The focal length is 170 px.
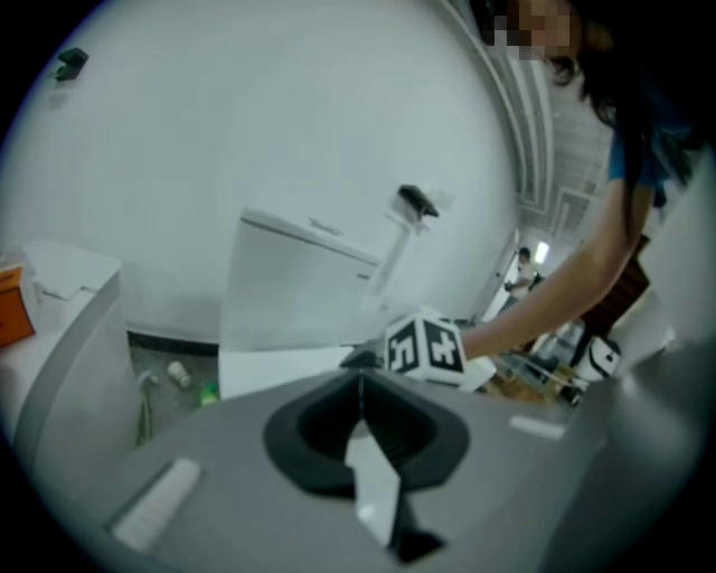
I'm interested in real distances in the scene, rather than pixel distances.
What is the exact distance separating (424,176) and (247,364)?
3.691 ft

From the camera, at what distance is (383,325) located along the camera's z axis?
124.5cm

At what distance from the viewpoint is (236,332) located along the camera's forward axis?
0.32 metres

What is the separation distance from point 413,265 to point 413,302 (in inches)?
14.11

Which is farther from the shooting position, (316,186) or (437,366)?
(316,186)

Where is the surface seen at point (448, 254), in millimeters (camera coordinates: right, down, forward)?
(744, -272, 1312)

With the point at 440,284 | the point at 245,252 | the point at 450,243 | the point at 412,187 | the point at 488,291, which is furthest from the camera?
the point at 488,291

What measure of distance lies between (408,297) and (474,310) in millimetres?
2324

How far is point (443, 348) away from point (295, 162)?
0.69 m

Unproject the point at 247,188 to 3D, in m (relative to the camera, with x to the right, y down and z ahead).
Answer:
(-0.380, -0.334, 0.463)

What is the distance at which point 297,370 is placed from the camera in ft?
1.13

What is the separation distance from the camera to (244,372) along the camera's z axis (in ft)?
0.90

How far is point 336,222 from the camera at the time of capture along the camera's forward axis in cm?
69.7

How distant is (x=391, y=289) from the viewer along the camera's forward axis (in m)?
1.10

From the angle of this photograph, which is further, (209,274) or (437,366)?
(209,274)

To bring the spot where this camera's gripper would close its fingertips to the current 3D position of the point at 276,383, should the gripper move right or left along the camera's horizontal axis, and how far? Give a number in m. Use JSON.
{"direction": "left", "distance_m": 0.175}

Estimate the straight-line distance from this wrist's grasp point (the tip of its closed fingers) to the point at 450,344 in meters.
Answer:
0.10

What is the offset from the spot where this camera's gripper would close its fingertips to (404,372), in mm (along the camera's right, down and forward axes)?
(35, 28, 38)

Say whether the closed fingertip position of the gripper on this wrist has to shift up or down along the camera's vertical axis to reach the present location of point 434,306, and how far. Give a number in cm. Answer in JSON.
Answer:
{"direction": "down", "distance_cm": 14.1}

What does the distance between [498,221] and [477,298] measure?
4.241 feet

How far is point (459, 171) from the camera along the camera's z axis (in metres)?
0.95

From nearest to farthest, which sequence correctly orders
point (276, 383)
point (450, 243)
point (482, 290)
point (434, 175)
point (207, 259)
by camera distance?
1. point (276, 383)
2. point (207, 259)
3. point (434, 175)
4. point (450, 243)
5. point (482, 290)

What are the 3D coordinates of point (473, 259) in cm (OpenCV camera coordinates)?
(129.1, -31.4, 168.4)

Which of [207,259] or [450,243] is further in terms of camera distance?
[450,243]

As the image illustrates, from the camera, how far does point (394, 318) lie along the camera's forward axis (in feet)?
4.23

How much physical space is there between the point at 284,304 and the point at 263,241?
0.15 meters

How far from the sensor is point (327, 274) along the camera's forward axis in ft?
1.26
